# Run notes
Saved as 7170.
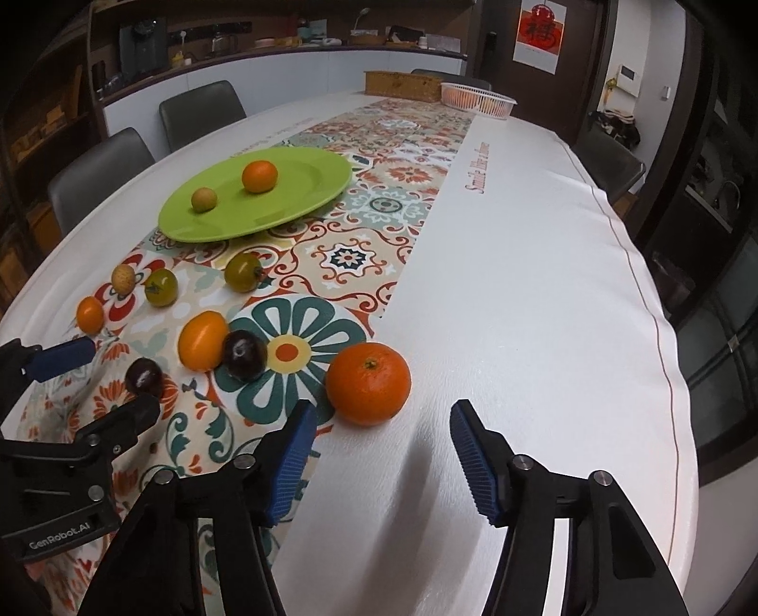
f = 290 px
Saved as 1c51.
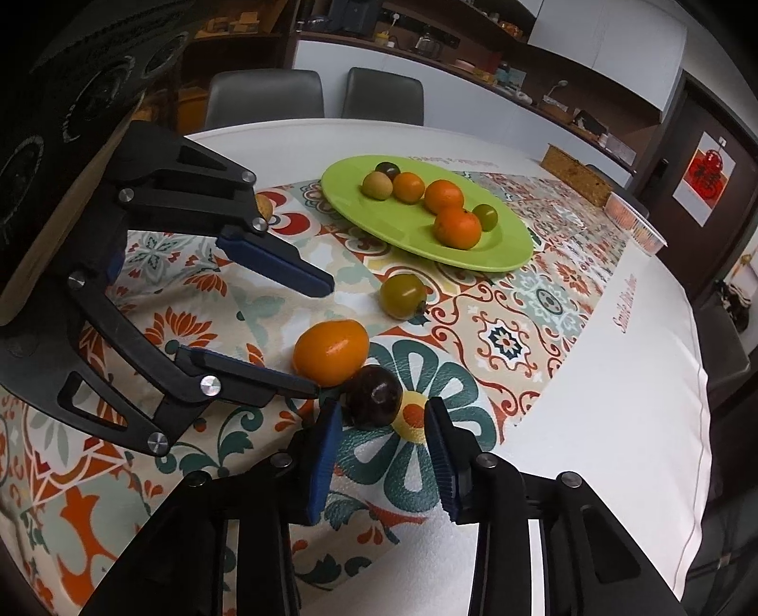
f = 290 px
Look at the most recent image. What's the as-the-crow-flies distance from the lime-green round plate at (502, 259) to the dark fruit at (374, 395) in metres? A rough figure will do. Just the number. 0.17
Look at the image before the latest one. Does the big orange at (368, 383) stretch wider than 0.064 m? no
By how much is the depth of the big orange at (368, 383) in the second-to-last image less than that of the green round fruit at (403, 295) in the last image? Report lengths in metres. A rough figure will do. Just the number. 0.04
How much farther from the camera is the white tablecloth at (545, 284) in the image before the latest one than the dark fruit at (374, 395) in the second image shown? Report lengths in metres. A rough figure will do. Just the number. 0.10
